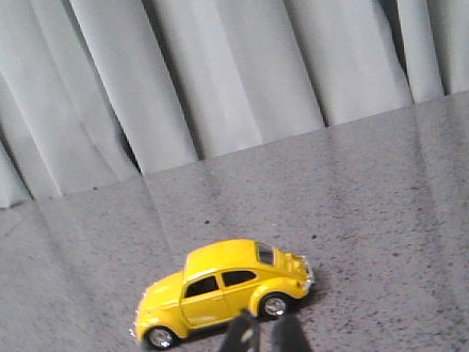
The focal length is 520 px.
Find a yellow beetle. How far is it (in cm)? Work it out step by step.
Location: (227, 278)
Edges: (138, 311), (307, 261)
Span in pixels = √((307 − 138)² + (311 − 261)²) = 176 px
Real span ≈ 10.5 cm
Distance = focal length × real span / span in pixels = 520 × 10.5 / 176 = 31.0 cm
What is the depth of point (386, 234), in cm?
35.3
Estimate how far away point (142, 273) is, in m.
0.400
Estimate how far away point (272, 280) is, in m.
0.295
